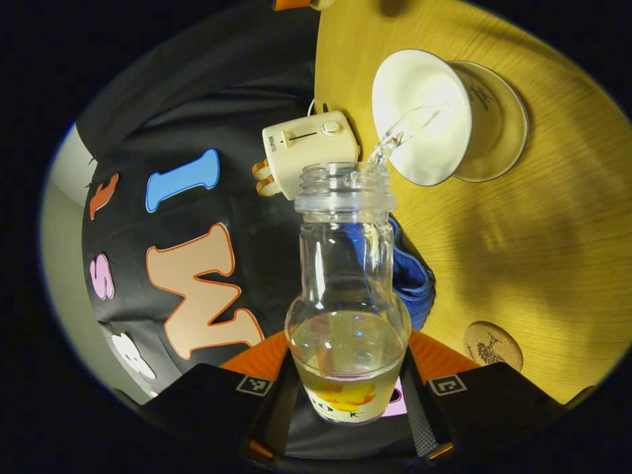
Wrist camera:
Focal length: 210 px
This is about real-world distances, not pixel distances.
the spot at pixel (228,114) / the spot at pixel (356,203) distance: 0.926 meters
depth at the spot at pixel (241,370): 0.083 meters
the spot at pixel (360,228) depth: 0.084 meters
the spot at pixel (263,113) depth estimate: 0.714 meters
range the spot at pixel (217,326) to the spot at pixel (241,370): 0.611 meters
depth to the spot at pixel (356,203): 0.082 meters
